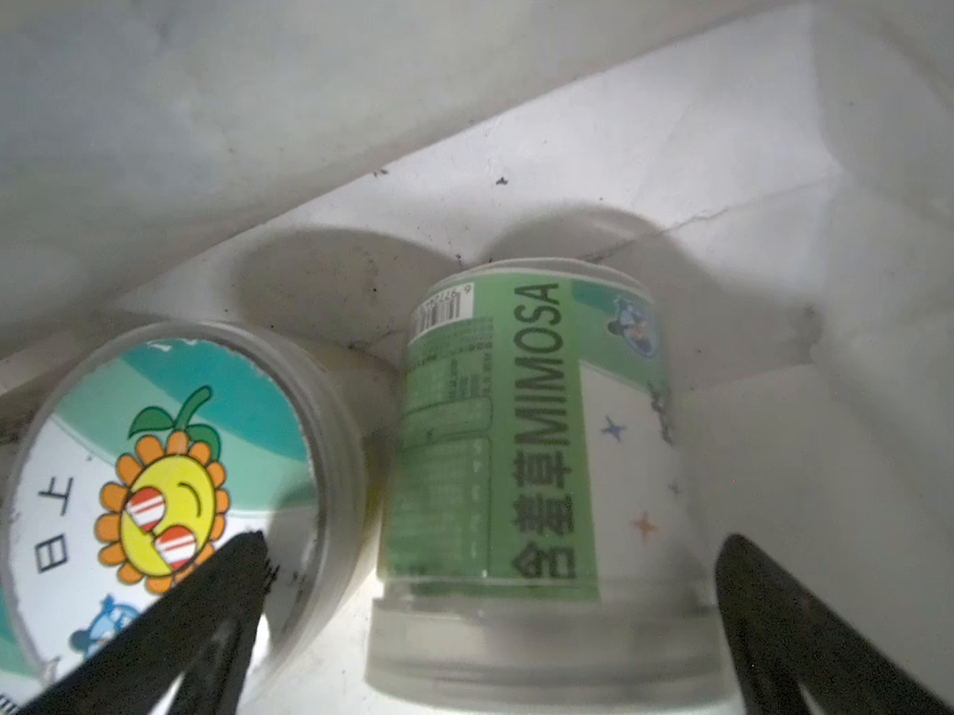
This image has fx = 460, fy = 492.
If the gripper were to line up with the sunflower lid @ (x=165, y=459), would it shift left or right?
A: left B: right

A

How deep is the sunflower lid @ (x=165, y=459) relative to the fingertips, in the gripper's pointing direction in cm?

1.2 centimetres

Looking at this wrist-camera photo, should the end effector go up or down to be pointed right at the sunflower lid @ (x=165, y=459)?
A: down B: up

B

